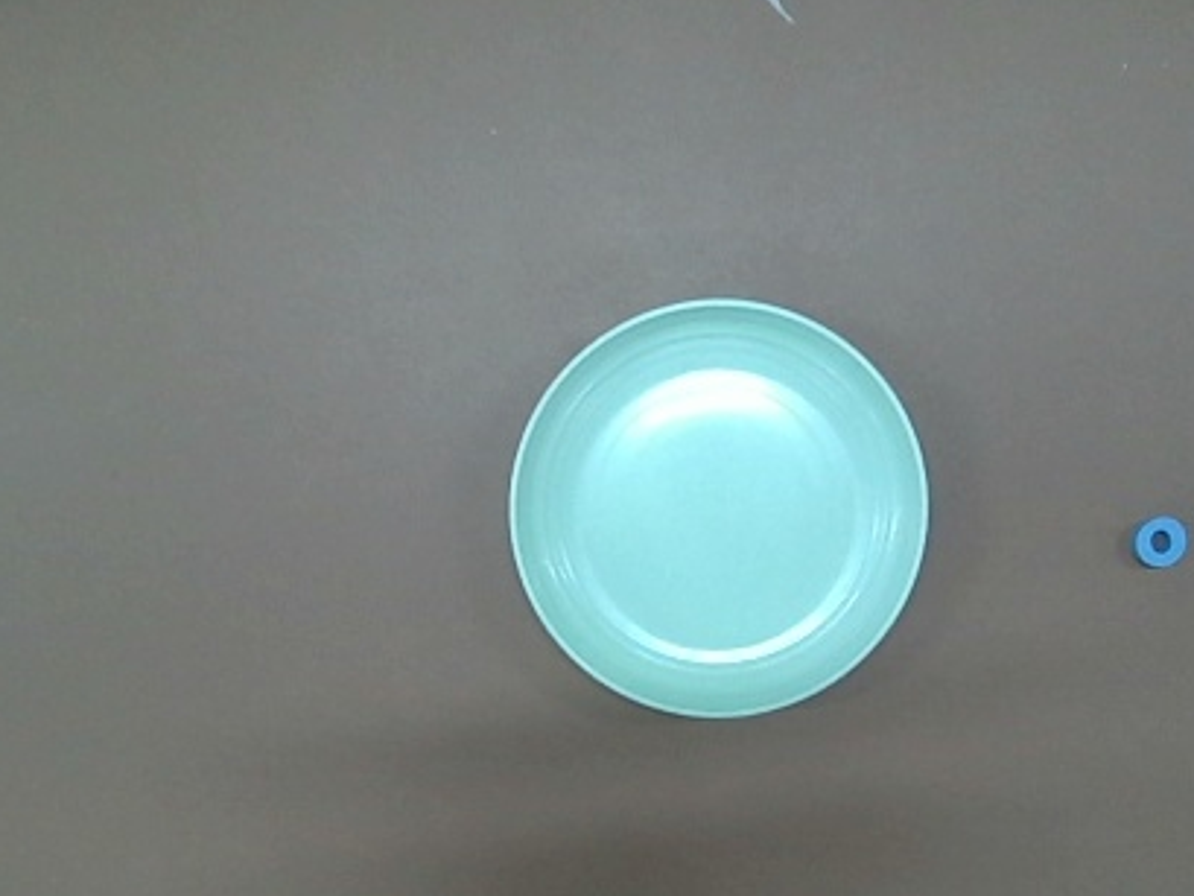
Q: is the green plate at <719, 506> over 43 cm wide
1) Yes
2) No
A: 2
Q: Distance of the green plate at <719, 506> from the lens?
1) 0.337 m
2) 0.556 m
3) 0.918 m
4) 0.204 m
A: 2
